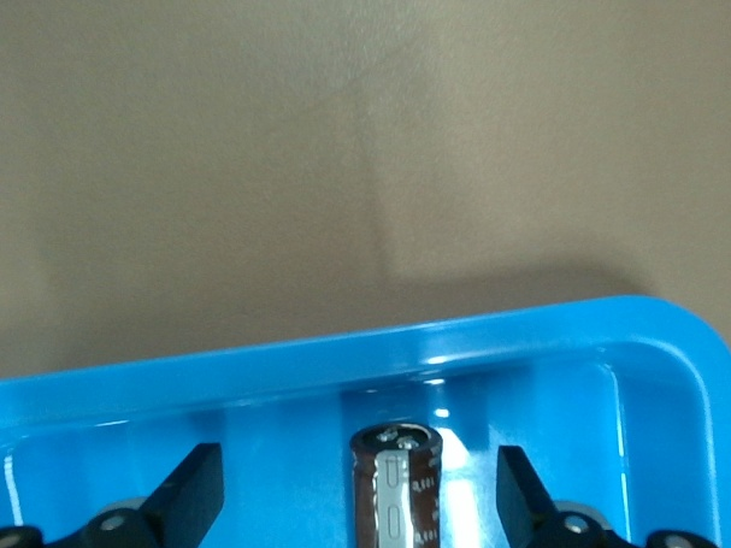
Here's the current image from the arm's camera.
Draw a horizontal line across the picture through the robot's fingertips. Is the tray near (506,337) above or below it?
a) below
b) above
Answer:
b
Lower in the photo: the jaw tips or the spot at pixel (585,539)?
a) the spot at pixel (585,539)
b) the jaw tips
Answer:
a
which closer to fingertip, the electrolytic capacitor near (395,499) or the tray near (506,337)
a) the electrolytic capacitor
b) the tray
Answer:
a
